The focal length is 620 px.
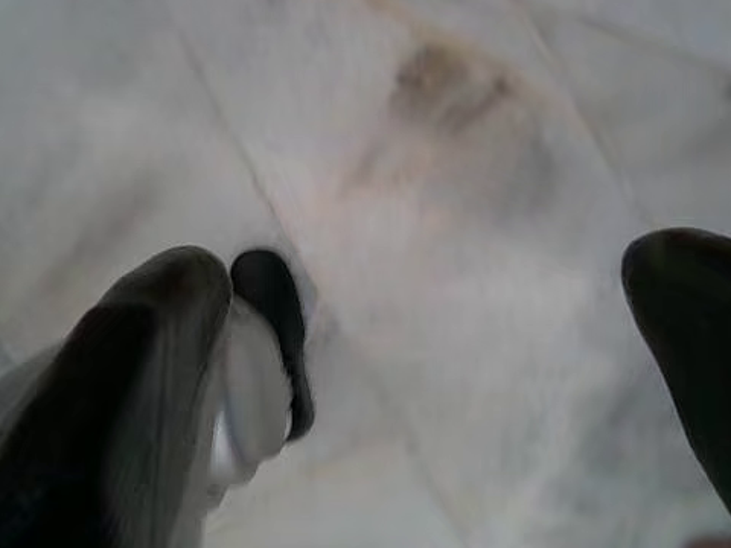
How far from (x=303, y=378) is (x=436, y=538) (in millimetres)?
213

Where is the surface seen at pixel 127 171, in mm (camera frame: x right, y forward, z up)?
(-251, 625, 108)

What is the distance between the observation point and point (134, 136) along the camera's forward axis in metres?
0.622

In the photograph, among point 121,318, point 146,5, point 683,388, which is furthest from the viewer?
point 146,5

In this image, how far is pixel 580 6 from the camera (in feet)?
2.000

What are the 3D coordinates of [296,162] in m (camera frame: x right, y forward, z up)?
(-0.072, 0.626, 0.116)

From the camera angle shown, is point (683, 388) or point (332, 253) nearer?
point (683, 388)

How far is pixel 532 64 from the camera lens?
0.614 metres

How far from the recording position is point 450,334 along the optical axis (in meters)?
0.645

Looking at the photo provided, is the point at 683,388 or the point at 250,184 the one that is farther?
the point at 250,184

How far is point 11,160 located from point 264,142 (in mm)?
273

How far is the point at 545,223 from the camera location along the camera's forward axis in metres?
0.625

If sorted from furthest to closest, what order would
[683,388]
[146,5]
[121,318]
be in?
[146,5] > [683,388] > [121,318]

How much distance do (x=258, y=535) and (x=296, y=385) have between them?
0.174 m

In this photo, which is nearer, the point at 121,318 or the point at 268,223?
the point at 121,318

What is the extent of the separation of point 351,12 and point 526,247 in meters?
0.300

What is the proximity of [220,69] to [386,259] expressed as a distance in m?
0.264

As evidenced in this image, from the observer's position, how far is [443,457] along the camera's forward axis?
2.102ft

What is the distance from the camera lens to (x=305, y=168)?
627 millimetres

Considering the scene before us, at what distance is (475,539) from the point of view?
2.120ft

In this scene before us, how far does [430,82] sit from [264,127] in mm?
177

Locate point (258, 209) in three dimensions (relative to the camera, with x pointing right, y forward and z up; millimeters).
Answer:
(-112, 631, 68)

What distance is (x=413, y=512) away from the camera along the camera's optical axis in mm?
645
